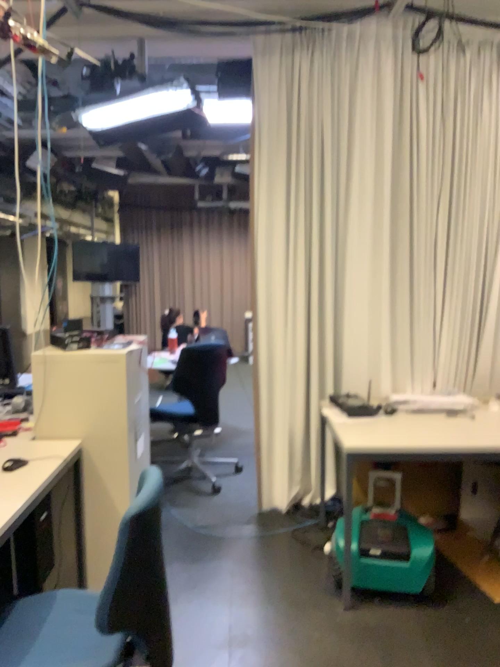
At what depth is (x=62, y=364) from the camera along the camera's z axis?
2.48 metres

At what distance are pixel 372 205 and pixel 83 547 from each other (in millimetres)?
2353

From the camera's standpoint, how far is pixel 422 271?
3.24 meters

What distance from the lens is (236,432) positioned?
16.0 ft

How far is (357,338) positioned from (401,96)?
1.39 metres

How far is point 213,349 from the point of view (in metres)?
3.81

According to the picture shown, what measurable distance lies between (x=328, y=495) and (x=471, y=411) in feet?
3.38

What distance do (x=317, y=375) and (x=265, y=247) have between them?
816 millimetres

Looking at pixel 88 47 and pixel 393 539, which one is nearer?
pixel 393 539

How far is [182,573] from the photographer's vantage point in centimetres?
272

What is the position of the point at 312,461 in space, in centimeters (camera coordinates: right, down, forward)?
(37, 78, 338)

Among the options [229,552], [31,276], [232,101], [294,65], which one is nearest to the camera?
[31,276]

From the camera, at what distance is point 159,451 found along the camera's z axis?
14.6 feet

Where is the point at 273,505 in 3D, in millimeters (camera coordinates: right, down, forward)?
(136, 1052, 3385)

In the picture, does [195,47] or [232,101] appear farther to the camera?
[232,101]

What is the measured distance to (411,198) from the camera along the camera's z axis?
3191 millimetres

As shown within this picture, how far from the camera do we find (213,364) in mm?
3814

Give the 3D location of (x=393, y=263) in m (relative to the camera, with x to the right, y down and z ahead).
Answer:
(0.83, -0.40, 3.26)

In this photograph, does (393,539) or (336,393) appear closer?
(393,539)

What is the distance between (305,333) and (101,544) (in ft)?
5.15

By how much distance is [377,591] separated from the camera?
2.51 meters

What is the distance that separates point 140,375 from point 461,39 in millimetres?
2513

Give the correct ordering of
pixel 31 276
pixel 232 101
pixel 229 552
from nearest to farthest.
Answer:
pixel 31 276
pixel 229 552
pixel 232 101
